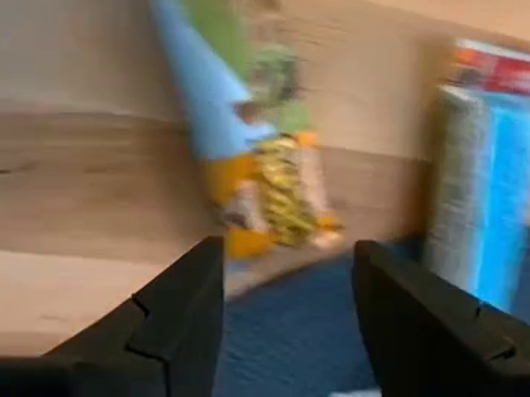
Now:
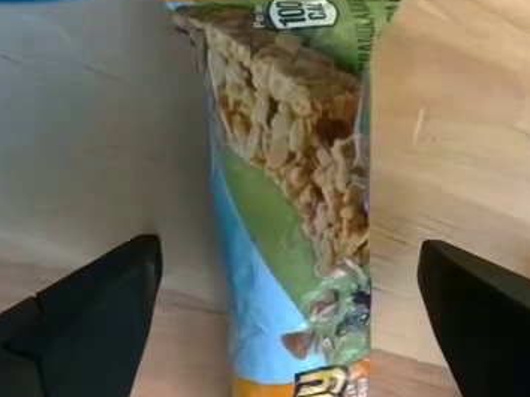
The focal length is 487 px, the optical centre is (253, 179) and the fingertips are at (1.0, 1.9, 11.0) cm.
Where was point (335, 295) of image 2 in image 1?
[267, 66]
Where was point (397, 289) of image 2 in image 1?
[320, 85]
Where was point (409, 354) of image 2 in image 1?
[343, 145]
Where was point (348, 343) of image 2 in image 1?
[289, 113]
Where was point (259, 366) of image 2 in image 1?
[215, 139]
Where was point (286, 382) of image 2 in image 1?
[244, 151]
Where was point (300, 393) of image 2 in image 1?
[259, 161]
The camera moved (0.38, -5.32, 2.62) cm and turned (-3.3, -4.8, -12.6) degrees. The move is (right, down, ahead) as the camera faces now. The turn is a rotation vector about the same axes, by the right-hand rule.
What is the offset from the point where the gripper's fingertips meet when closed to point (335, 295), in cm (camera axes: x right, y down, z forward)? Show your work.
Match in image 1: (267, 66)
Lens distortion: small
Corrected for the turn = (267, 66) rotated by (3.3, 4.8, 12.6) degrees = (336, 46)
Shift in y = 46 - 295 = -249 px
Pixels from centre = 46 - 179 = -133 px
Depth = (focal length · move down - pixels from centre · move ahead) / shift = (487 · (-5.32) - (-133) · 2.62) / (-249) = (-2590.84 - (-348.46)) / (-249) = -2242.38 / (-249) = 9.0 cm
Right of the camera = (x - centre x) · depth / focal length = (335 - 253) · 9.0 / 487 = 1.5 cm
Down from the camera = (y - centre y) · depth / focal length = (295 - 179) · 9.0 / 487 = 2.1 cm
From the fingertips = (right, down, depth) - fingertips = (1.5, 2.1, 9.0) - (1.0, 1.9, 11.0) = (0.5, 0.2, -2.0) cm
Between the fingers? yes
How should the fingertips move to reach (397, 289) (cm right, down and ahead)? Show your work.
Match in image 1: (320, 85)
Lens distortion: small
Corrected for the turn = (320, 85) rotated by (3.3, 4.8, 12.6) degrees = (386, 76)
Shift in y = 76 - 289 = -213 px
Pixels from centre = 76 - 179 = -103 px
Depth = (focal length · move down - pixels from centre · move ahead) / shift = (487 · (-5.32) - (-103) · 2.62) / (-213) = (-2590.84 - (-269.86)) / (-213) = -2320.98 / (-213) = 10.9 cm
Right of the camera = (x - centre x) · depth / focal length = (397 - 253) · 10.9 / 487 = 3.2 cm
Down from the camera = (y - centre y) · depth / focal length = (289 - 179) · 10.9 / 487 = 2.5 cm
From the fingertips = (right, down, depth) - fingertips = (3.2, 2.5, 10.9) - (1.0, 1.9, 11.0) = (2.2, 0.6, -0.1) cm
Between the fingers? maybe
